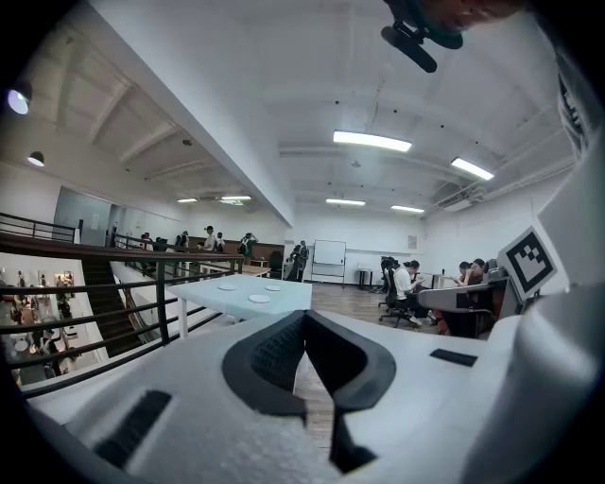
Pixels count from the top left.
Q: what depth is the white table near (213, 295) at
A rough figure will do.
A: 3 ft
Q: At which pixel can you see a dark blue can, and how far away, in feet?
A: No dark blue can in view
